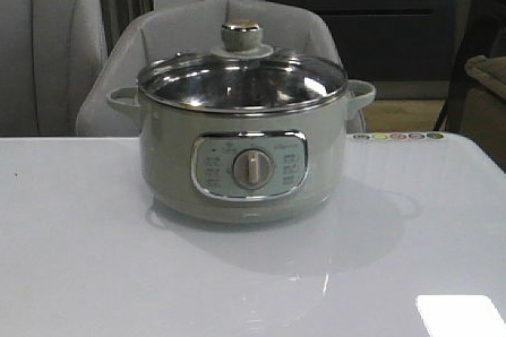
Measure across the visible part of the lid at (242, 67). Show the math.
Physical span ≈ 23.0 cm
Endpoints: (145, 67), (342, 67)
Apparent span = 342 − 145 = 197 px
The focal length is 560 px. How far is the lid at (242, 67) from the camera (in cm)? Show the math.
Distance from the camera = focal length × physical span ÷ apparent span = 560 × 23.0 ÷ 197 = 65.4 cm
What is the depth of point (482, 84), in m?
1.58
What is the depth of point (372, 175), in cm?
74.7
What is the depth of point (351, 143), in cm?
84.0
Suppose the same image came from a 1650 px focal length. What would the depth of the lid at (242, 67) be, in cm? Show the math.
Distance from the camera = focal length × physical span ÷ apparent span = 1650 × 23.0 ÷ 197 = 192.6 cm
